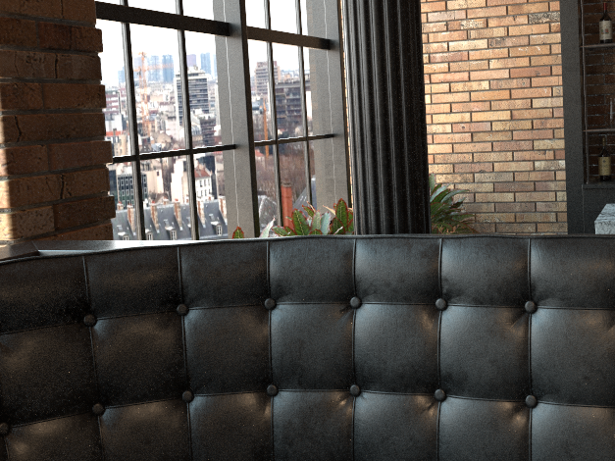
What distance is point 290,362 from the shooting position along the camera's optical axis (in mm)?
1778

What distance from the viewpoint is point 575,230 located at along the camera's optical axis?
19.3ft

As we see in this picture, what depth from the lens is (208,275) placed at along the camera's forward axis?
1803 mm

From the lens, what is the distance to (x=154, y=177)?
347cm

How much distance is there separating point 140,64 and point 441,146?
10.6ft

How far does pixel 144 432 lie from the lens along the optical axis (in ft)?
5.78

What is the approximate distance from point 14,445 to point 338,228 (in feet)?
7.98

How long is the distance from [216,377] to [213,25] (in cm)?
239

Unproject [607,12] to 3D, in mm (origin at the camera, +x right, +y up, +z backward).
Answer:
(2129, 1547, -5982)

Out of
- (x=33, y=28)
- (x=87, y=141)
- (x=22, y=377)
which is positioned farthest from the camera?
(x=87, y=141)

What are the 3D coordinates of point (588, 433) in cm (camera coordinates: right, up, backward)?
(50, -36, -156)

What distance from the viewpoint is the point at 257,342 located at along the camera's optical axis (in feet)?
5.88

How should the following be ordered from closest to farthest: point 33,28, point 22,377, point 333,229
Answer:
1. point 22,377
2. point 33,28
3. point 333,229

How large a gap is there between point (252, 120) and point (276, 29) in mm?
676

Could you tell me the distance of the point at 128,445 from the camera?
175 centimetres

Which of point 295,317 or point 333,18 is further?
point 333,18

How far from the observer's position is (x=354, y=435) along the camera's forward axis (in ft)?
5.71

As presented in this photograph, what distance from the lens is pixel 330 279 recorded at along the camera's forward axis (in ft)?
5.81

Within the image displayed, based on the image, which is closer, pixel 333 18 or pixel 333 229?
pixel 333 229

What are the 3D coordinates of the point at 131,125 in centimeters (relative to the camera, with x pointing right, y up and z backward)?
(-66, 40, -332)

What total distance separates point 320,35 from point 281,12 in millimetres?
515

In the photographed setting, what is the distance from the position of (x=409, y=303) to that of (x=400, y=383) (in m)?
0.15
